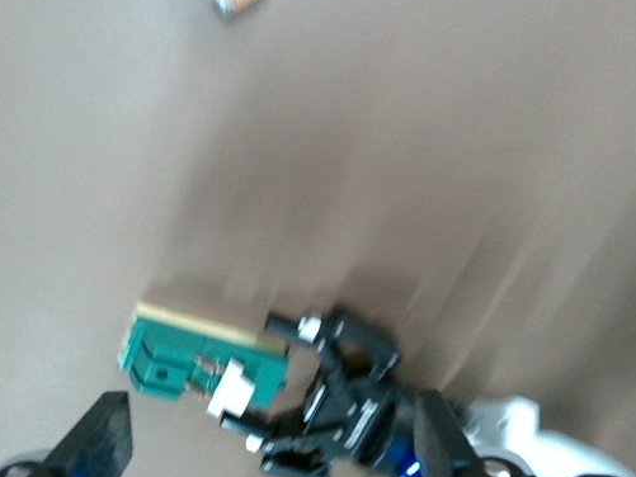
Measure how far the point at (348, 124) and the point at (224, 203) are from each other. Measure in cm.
It comes to 10.4 cm.
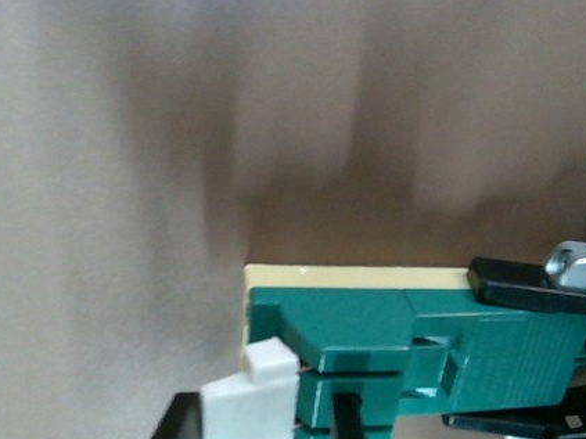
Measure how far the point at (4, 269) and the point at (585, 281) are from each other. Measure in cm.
It comes to 19.4 cm.
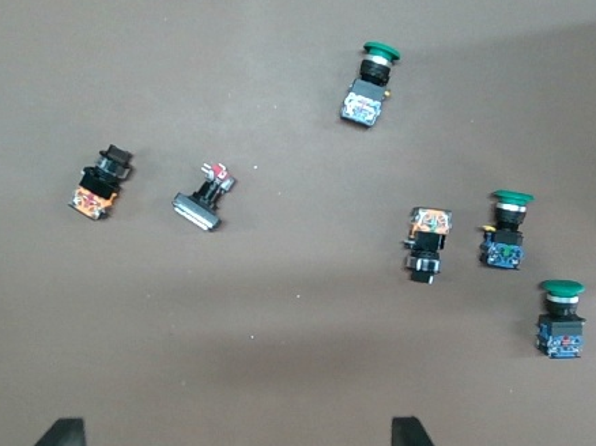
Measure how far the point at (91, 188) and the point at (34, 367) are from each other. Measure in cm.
It comes to 21.9 cm.
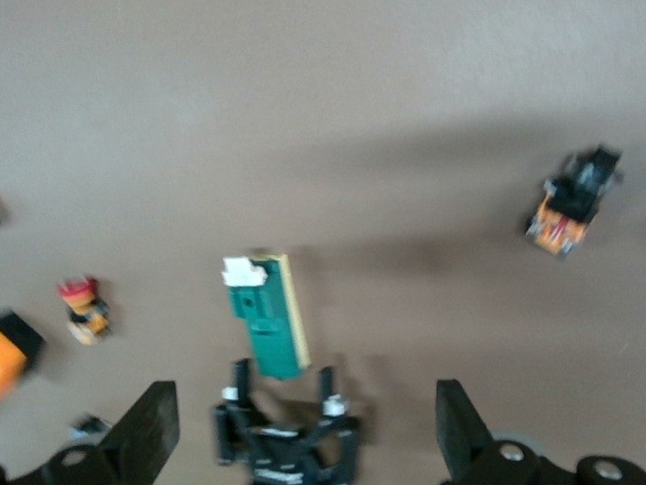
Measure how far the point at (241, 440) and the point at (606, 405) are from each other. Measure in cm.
It comes to 33.4 cm.
